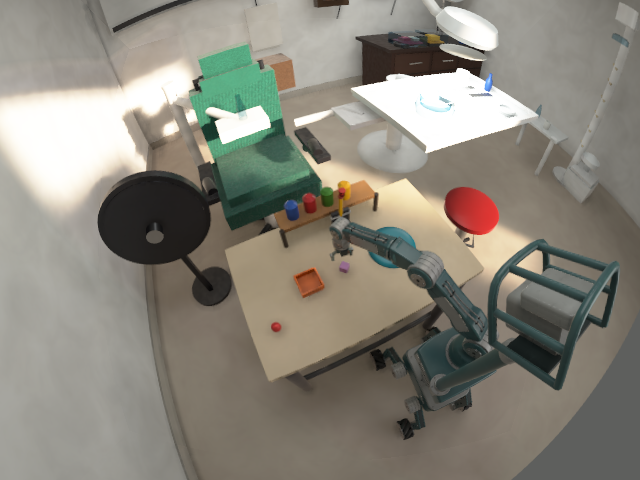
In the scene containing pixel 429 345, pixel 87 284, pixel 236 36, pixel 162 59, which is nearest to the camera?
pixel 429 345

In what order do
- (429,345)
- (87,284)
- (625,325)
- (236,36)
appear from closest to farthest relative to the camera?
(429,345) → (87,284) → (625,325) → (236,36)

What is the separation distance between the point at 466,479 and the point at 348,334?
146.6cm

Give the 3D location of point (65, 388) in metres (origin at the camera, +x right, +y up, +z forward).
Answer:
(-1.153, -0.673, 0.777)

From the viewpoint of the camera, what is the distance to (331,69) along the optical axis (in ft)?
13.116

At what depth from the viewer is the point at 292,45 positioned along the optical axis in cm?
344.7

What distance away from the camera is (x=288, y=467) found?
1.393 metres

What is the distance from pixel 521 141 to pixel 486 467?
3964 mm

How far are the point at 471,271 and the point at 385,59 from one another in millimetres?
3407

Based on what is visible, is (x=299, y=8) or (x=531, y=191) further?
(x=299, y=8)

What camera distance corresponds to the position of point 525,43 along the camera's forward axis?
9.111ft

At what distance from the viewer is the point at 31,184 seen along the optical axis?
95.3cm

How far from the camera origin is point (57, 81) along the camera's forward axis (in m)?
1.259

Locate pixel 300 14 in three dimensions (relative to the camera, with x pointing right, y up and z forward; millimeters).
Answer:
(-276, 3194, 3102)

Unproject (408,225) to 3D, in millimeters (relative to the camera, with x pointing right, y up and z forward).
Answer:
(450, 74, 1387)

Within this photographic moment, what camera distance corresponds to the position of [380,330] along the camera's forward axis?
1.088 m

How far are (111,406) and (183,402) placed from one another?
0.712 metres

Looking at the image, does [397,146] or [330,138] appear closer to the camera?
[397,146]

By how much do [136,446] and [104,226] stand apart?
123.5 centimetres

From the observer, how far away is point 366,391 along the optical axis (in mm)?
1672

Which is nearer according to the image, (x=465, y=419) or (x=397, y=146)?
(x=465, y=419)

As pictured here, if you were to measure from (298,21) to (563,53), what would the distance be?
12.749 ft

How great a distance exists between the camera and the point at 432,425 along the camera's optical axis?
147.5 centimetres
